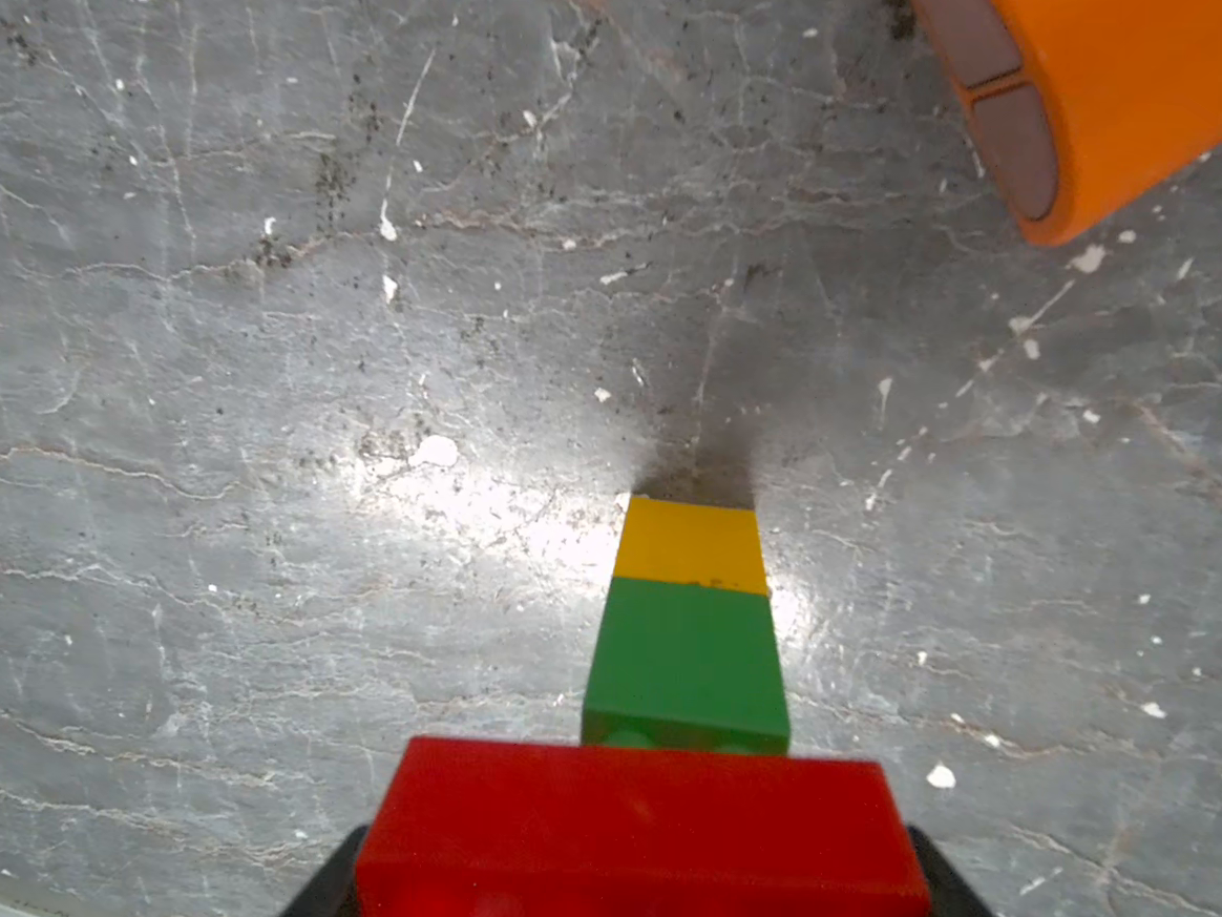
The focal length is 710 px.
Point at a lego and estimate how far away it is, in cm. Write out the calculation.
Location: (628, 913)
Edges: (361, 911), (926, 911)
Size in the image = 926 - 361 = 565 px
Real size ~ 6.3 cm
Distance = focal length * real size / size in the image = 710 * 6.3 / 565 = 7.9 cm
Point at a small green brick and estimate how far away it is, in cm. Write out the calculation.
Location: (683, 676)
Edges: (595, 660), (780, 670)
Size in the image = sqrt((780 - 595)**2 + (670 - 660)**2) = 185 px
Real size ~ 3.0 cm
Distance = focal length * real size / size in the image = 710 * 3.0 / 185 = 11.5 cm
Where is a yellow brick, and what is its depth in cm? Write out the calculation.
Location: (691, 545)
Edges: (622, 536), (761, 553)
Size in the image = sqrt((761 - 622)**2 + (553 - 536)**2) = 140 px
Real size ~ 3.0 cm
Distance = focal length * real size / size in the image = 710 * 3.0 / 140 = 15.2 cm
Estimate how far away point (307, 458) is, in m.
0.18
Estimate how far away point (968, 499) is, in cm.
17.1
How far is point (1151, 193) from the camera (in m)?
0.15
